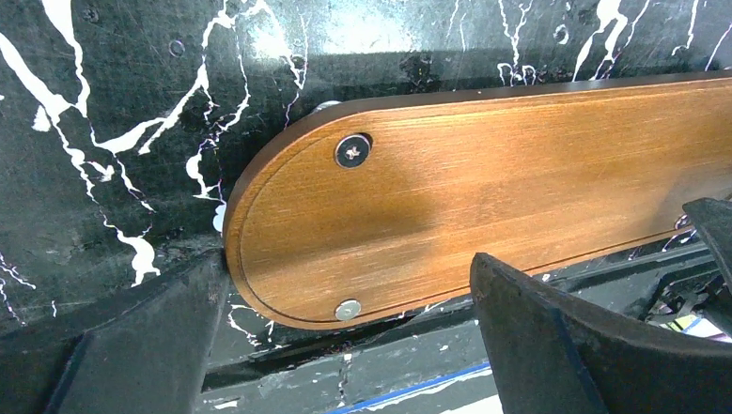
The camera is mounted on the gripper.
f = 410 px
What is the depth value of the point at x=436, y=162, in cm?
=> 14.2 cm.
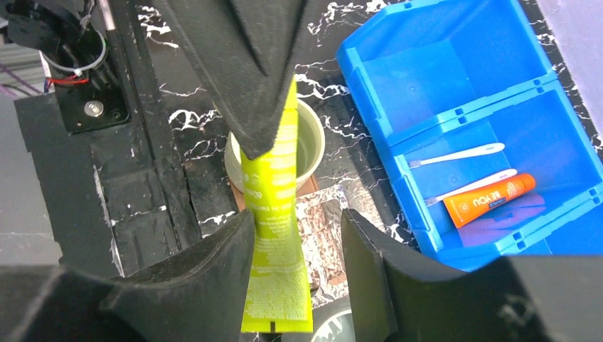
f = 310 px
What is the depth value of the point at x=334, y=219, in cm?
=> 29.7 cm.
